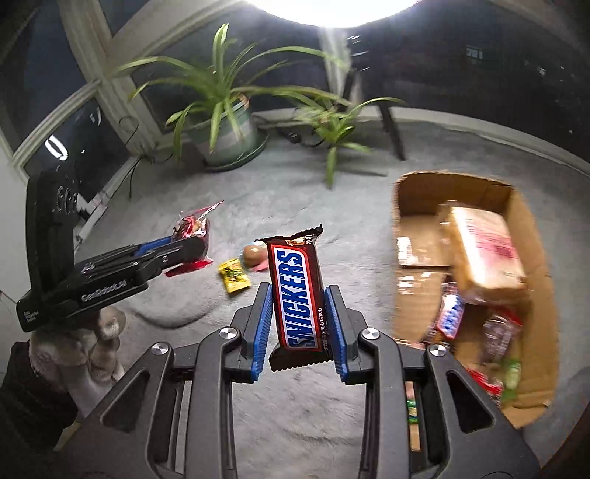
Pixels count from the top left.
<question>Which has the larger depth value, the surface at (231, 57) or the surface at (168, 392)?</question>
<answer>The surface at (231, 57)</answer>
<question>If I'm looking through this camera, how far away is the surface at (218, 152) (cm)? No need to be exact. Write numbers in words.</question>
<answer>Forty centimetres</answer>
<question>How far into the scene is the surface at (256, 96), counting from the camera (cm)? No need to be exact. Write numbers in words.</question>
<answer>Forty-nine centimetres</answer>
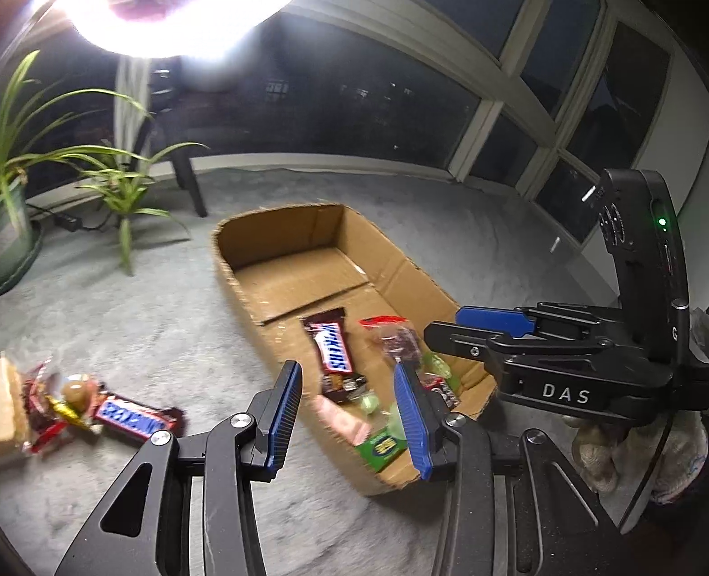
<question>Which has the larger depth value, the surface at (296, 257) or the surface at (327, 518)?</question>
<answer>The surface at (296, 257)</answer>
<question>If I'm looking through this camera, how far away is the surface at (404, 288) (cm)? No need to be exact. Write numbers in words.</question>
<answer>Thirty centimetres</answer>
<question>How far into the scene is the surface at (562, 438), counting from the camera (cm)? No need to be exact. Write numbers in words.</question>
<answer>Twenty-five centimetres</answer>
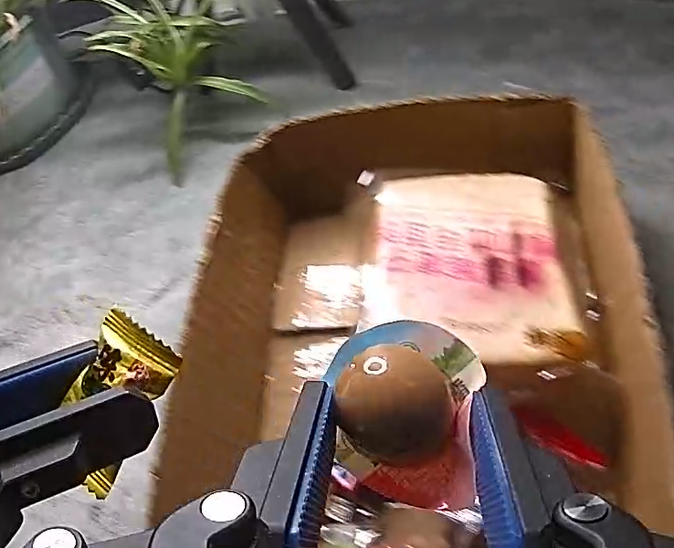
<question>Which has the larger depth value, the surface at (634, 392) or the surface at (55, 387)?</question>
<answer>The surface at (634, 392)</answer>
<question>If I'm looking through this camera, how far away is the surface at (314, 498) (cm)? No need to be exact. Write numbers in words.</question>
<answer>Nine centimetres</answer>
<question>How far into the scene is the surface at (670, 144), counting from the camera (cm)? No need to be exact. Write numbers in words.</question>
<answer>Twenty-eight centimetres</answer>
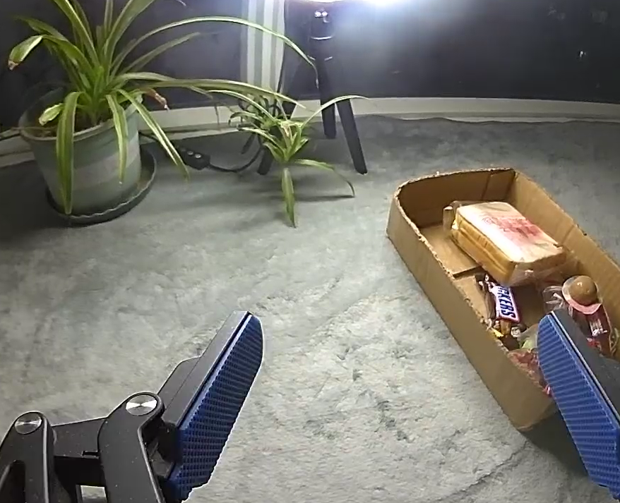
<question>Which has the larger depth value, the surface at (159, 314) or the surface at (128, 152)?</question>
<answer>The surface at (128, 152)</answer>
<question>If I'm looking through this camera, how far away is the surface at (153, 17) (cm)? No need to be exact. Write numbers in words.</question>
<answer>Fifty centimetres</answer>
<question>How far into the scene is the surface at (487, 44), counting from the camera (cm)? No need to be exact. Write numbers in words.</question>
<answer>Sixty-two centimetres</answer>
